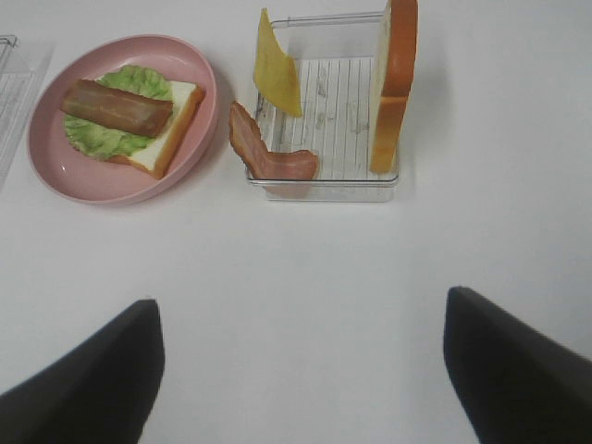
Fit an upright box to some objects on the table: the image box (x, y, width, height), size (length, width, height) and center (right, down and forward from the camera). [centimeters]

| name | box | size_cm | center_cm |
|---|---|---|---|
| pink plate | [29, 35, 189, 169] | [20.7, 20.2, 3.7] | [-17.5, -11.1, 48.7] |

